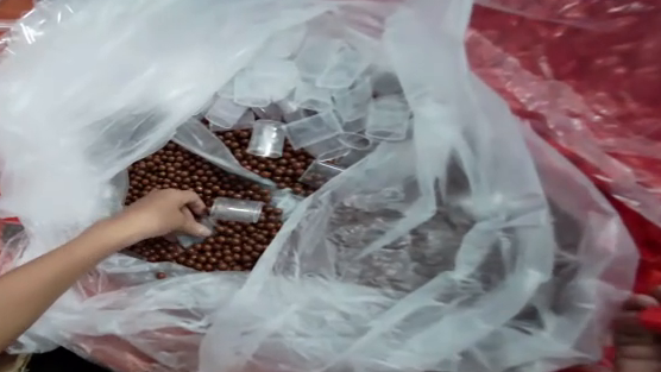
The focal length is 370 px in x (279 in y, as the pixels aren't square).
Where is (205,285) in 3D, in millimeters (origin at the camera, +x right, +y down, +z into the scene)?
(-104, 125, 349)

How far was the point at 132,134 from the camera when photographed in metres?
0.333

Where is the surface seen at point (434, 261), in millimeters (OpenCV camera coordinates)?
(85, 95, 444)

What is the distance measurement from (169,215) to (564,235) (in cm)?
35.3

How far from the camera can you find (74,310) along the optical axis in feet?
0.997

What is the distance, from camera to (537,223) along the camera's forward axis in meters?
0.409

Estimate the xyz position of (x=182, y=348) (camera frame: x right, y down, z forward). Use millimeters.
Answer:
(-129, 218, 352)

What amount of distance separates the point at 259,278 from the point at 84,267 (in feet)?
0.511

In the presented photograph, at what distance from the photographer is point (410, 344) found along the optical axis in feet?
1.217

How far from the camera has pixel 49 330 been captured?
28.7cm

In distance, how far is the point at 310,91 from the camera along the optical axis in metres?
0.480

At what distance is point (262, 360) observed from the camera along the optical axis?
0.335 m

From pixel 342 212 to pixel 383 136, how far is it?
113 millimetres

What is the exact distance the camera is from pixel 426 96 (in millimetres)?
447

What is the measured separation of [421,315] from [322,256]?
9.1 cm

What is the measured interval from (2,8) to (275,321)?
890 mm

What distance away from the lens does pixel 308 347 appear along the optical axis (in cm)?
34.9
